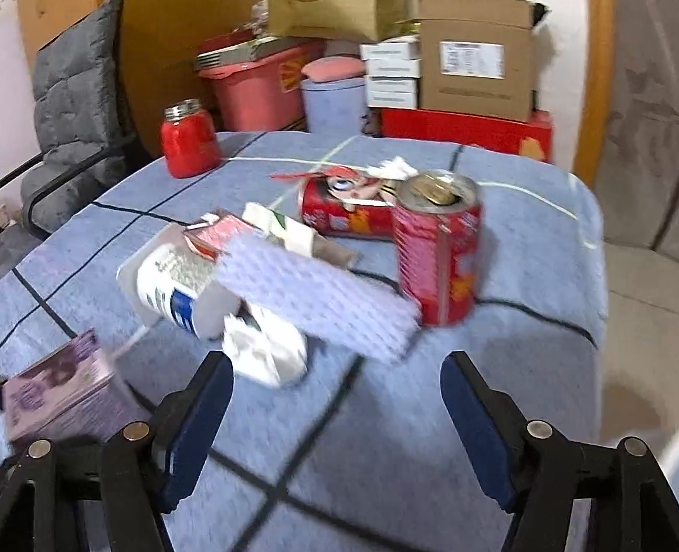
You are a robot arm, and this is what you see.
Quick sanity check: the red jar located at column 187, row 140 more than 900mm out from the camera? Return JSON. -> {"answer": false}
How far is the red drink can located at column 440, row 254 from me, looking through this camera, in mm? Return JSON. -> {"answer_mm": 187}
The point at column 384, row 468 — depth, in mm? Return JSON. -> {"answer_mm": 155}
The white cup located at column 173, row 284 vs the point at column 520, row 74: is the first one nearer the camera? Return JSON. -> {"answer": true}
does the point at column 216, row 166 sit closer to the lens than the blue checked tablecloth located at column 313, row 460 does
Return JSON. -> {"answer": false}
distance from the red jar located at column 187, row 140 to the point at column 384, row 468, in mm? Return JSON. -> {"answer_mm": 463}
